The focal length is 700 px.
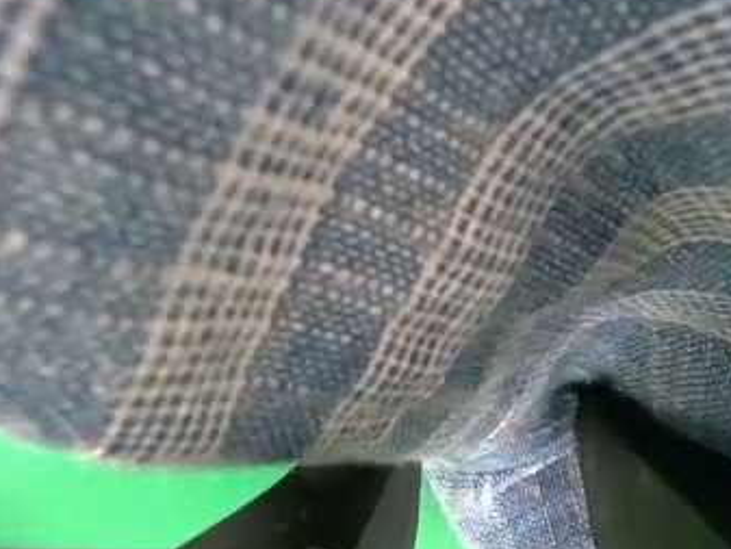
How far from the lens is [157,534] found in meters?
0.126

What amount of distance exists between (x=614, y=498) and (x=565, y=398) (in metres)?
0.019

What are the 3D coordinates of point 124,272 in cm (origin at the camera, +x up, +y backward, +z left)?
(0.0, -4.8, 1.6)

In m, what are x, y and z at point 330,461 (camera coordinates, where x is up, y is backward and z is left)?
(-0.018, -0.069, 0.003)

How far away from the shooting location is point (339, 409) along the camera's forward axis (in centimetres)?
6.5

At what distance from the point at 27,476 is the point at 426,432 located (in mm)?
81

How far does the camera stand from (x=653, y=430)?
0.083 meters

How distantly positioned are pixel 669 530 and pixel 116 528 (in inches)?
3.71

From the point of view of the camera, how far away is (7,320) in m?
0.046

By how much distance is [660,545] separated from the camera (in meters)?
0.071

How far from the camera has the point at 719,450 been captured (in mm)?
76

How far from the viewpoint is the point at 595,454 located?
0.091m

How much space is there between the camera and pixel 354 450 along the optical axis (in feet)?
0.227
